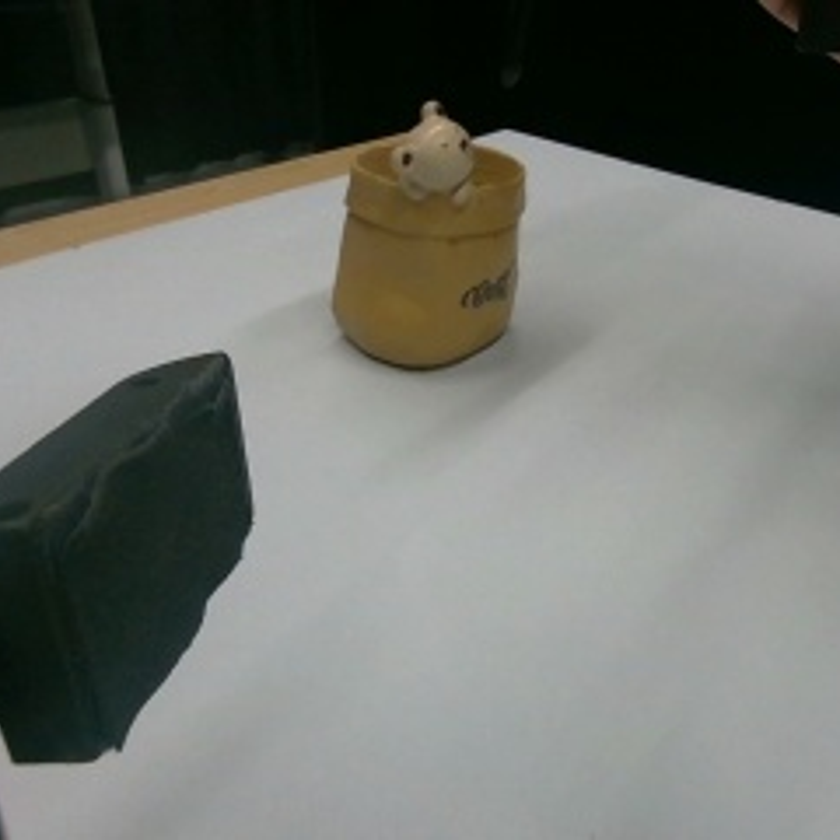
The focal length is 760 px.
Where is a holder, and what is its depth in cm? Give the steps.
Location: (425, 264)
Edge pixels: (413, 370), (449, 120)
Size in pixels = sqrt((449 - 413)**2 + (370 - 120)**2) = 253 px
Physical size ~ 10.2 cm
Distance from the camera = focal length * physical size / size in pixels = 760 * 10.2 / 253 = 30.6 cm
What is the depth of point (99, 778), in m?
0.171
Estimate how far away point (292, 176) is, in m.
0.553
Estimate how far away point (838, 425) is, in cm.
33.0
